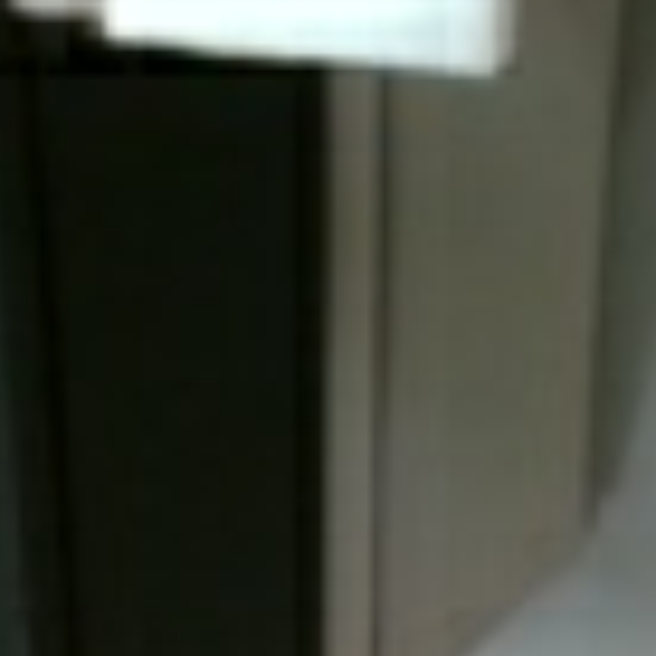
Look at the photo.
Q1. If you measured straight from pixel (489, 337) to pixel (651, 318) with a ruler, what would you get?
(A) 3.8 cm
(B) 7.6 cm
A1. (A)

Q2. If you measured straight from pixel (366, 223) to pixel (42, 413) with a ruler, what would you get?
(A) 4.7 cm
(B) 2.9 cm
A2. (A)

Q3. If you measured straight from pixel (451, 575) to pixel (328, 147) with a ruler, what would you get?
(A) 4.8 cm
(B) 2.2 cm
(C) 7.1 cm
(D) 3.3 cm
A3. (C)

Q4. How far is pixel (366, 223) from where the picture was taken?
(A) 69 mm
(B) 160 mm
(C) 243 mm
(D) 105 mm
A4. (B)

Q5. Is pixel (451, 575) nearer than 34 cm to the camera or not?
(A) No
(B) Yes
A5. (B)

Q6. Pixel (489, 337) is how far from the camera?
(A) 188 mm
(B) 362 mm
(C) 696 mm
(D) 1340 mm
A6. (A)

